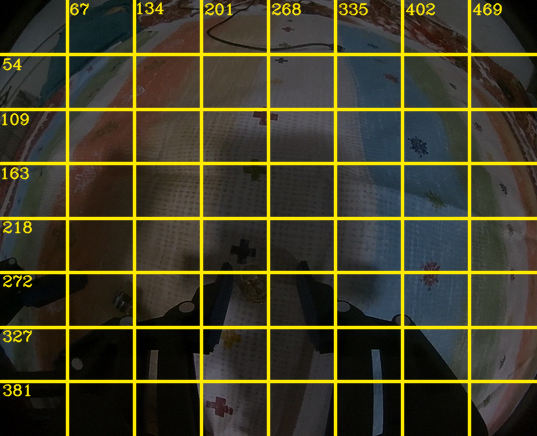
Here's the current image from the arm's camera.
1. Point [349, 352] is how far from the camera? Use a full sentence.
The depth of point [349, 352] is 0.053 meters.
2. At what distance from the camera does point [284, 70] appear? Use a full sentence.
Relative to the camera, point [284, 70] sits at a depth of 0.182 meters.
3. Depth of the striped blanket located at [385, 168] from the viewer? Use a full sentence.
The striped blanket located at [385, 168] has a depth from the camera of 0.138 meters.
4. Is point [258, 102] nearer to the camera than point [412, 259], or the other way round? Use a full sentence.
Between point [412, 259] and point [258, 102], the one more in the foreground is point [412, 259].
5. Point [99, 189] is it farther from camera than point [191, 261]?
yes
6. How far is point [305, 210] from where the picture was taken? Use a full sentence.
The estimated depth of point [305, 210] from the camera is 0.129 meters.
